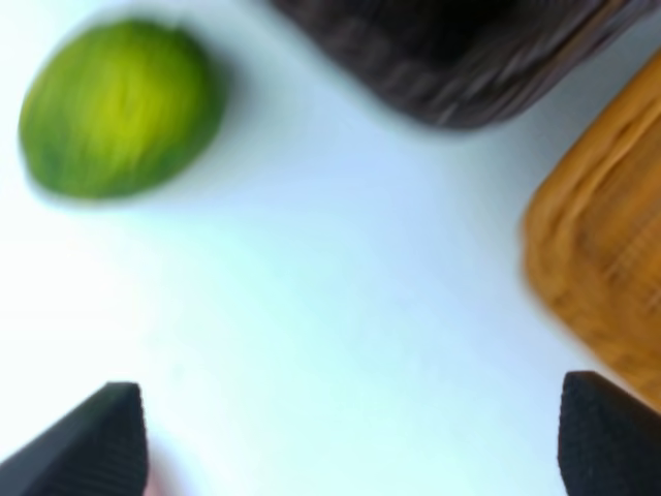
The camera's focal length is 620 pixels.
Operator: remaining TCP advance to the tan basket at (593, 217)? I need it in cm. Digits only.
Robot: 16.6
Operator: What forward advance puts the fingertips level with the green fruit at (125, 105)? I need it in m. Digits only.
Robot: 0.118
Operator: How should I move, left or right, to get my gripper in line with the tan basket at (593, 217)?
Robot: right
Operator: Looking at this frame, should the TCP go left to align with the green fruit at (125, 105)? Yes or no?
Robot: yes
